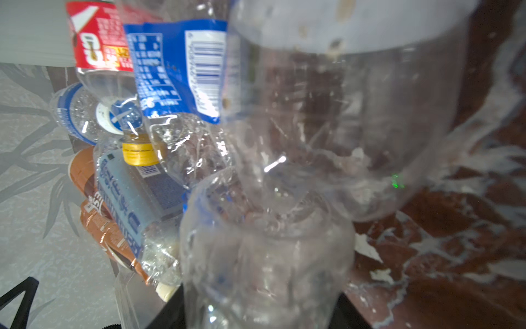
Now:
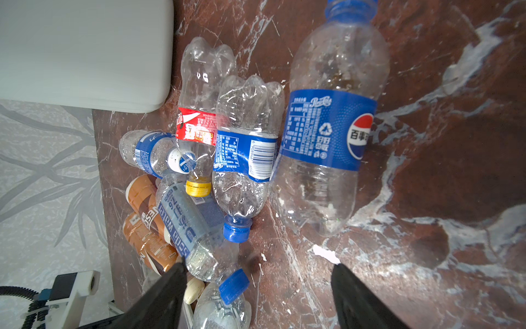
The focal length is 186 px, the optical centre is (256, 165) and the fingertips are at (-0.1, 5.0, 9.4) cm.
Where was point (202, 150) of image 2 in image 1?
[127, 87]
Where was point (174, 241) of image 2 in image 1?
[122, 232]
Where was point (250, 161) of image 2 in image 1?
[191, 80]
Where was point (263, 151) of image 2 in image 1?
[214, 55]
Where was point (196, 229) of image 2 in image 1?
[140, 214]
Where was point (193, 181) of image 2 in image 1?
[132, 142]
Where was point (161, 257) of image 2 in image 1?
[126, 249]
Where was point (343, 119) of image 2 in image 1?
out of view
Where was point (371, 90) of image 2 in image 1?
out of view
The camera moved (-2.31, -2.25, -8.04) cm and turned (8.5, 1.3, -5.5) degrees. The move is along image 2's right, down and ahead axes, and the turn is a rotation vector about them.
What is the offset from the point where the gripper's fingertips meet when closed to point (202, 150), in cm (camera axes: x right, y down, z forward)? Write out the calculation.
In image 1: (127, 87)
Lens distortion: small
Corrected for the turn = (127, 87) rotated by (-8.5, -1.3, 5.5) degrees = (134, 105)
Parallax in x = 134 - 202 = -68 px
Pixels from centre = 134 - 256 = -122 px
Depth = (focal length * move right - pixels from centre * move ahead) / parallax = (186 * (-2.31) - (-122) * (-8.04)) / (-68) = (-429.66 - 980.88) / (-68) = -1410.54 / (-68) = 20.7 cm
Right of the camera = (x - centre x) * depth / focal length = (202 - 256) * 20.7 / 186 = -6.0 cm
Down from the camera = (y - centre y) * depth / focal length = (150 - 165) * 20.7 / 186 = -1.7 cm
Offset = (right, down, depth) - fingertips = (-6.0, -1.7, 20.7) - (-0.1, 5.0, 9.4) = (-5.9, -6.7, 11.3) cm
Is that point where the fingertips would close? no
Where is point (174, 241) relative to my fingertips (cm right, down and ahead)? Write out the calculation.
In image 1: (122, 232)
Lens distortion: small
Corrected for the turn = (122, 232) rotated by (-8.5, -1.3, 5.5) degrees = (99, 252)
Parallax in x = 99 - 174 = -75 px
Pixels from centre = 99 - 256 = -157 px
Depth = (focal length * move right - pixels from centre * move ahead) / parallax = (186 * (-2.31) - (-157) * (-8.04)) / (-75) = (-429.66 - 1262.28) / (-75) = -1691.94 / (-75) = 22.6 cm
Right of the camera ≈ -9.9 cm
Down from the camera ≈ 8.5 cm
Offset = (right, down, depth) - fingertips = (-9.9, 8.5, 22.6) - (-0.1, 5.0, 9.4) = (-9.8, 3.5, 13.2) cm
Is that point where the fingertips would close? no
